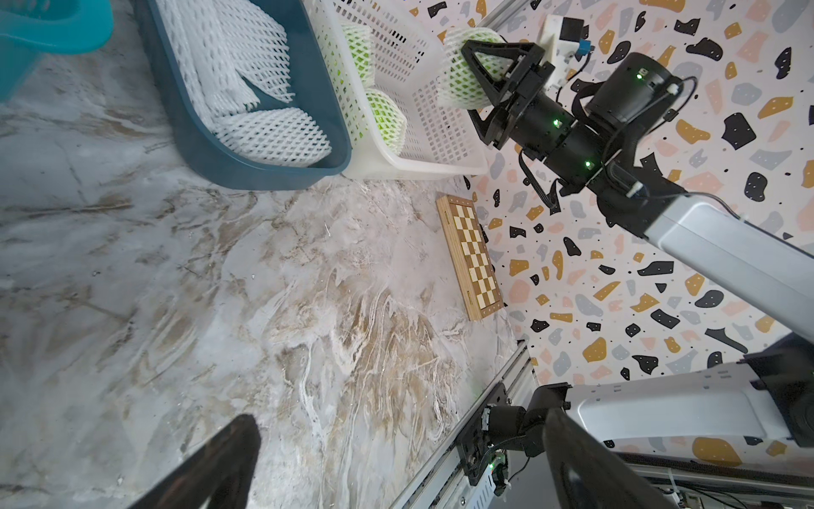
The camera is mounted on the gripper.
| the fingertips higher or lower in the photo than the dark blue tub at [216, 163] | lower |
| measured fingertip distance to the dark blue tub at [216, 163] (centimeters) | 23.7 |
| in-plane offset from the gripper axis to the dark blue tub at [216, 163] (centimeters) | 14.9 to the left / 5.3 up |
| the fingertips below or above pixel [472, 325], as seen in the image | below |
